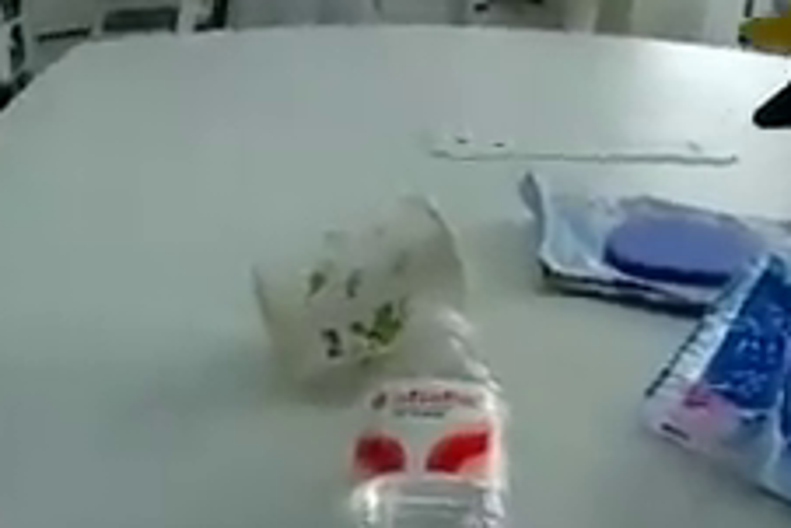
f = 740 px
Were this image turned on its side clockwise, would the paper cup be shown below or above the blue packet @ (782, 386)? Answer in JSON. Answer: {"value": "above"}
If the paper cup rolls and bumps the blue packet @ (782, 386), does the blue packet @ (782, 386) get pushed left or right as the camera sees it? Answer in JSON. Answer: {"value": "right"}
